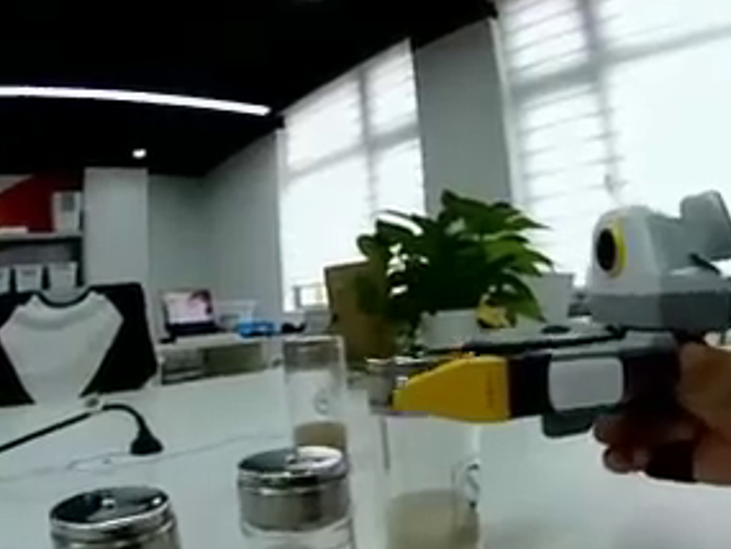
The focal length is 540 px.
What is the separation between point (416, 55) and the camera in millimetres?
3276

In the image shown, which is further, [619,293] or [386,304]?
[386,304]

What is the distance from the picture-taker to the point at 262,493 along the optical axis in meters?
0.186

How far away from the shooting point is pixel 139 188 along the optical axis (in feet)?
16.670

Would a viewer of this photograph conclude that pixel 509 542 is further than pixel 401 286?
No

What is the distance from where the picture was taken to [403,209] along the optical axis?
134.95 inches

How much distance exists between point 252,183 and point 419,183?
2.074 m

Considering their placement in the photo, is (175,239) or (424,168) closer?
(424,168)

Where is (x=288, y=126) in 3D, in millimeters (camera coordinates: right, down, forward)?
(-643, -1257, 4425)

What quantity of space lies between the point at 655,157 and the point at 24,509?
2534 millimetres

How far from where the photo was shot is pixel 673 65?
206.2 cm

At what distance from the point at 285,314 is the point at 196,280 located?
4.542 ft

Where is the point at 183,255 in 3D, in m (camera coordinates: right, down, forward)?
(-1.835, -0.224, 5.249)

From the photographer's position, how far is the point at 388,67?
3529mm

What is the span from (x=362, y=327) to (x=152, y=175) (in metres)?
4.753

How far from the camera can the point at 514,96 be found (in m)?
2.754

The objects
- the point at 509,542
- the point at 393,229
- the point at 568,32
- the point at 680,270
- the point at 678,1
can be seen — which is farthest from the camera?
the point at 568,32

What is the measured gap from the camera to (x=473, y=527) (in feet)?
0.770

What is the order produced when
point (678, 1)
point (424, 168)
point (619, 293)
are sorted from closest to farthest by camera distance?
point (619, 293) → point (678, 1) → point (424, 168)

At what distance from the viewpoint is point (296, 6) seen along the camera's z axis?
3284mm

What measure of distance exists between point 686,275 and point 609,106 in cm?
248.4

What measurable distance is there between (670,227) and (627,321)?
0.173 feet

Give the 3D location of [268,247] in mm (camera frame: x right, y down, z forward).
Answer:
(-843, -242, 4640)
